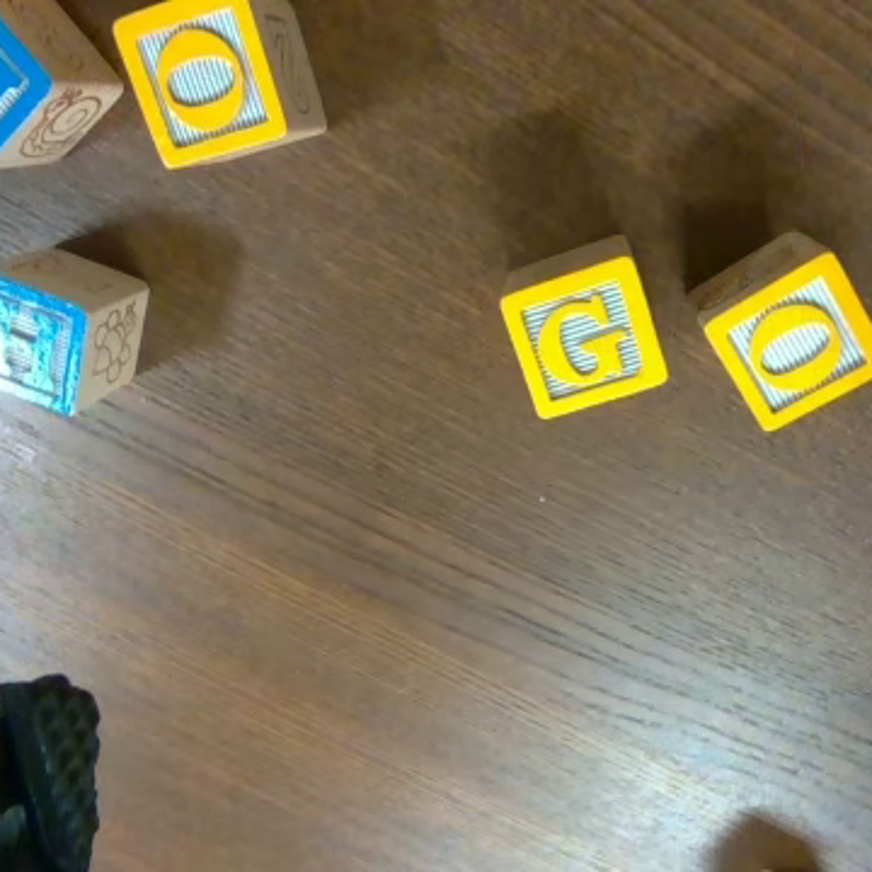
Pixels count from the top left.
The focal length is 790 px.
**Before approaching the yellow cube at 781,311, how far must I move horizontally and vertically to be lined up? Answer in inches.**
2.5 to the right, 0.9 up

**how far do the fingers have to go forward to get to the yellow cube at 781,311
Answer in inches. Number only.**
3.6

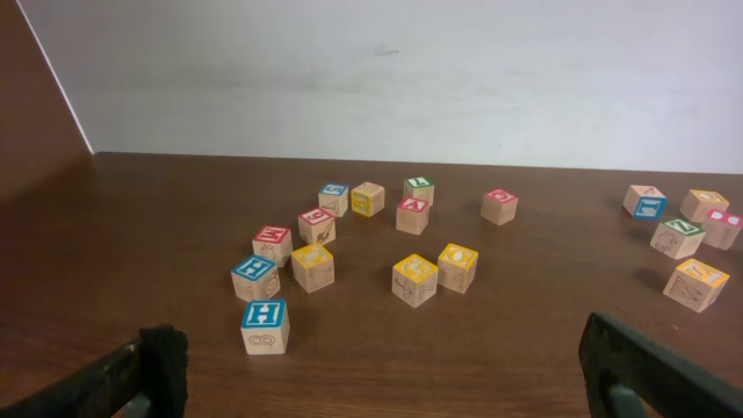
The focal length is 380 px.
**how far do the fingers have to go forward to get to the cube at 264,326
Answer in inches. Number only.**
5.7

